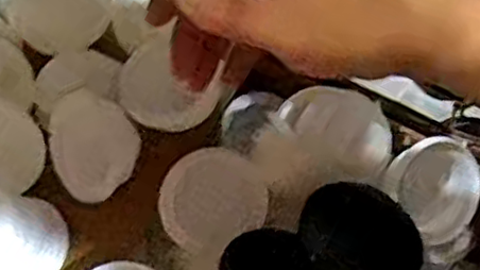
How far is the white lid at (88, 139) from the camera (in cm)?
52.8
